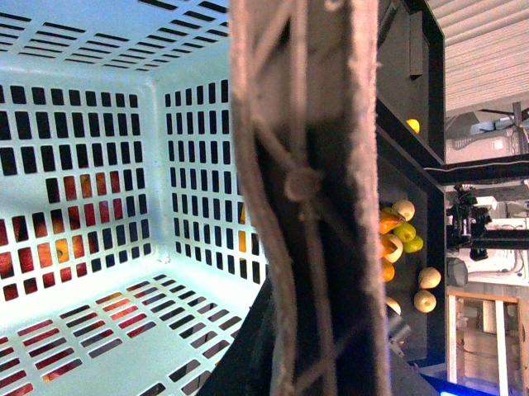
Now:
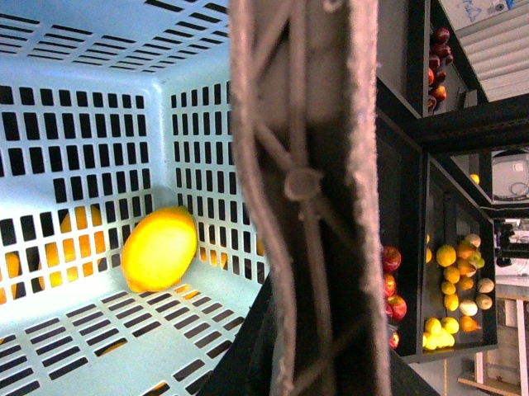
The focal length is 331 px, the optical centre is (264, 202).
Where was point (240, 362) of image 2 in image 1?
on the gripper
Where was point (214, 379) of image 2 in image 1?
on the gripper
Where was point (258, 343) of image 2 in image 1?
on the gripper
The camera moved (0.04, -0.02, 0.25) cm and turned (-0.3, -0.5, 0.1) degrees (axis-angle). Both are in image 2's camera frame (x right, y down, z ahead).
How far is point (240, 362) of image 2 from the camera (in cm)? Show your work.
In image 1: it moves with the camera, so can't triangulate
Depth ≈ 6.1 cm
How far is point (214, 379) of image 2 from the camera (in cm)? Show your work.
In image 1: it moves with the camera, so can't triangulate
Depth ≈ 5.8 cm
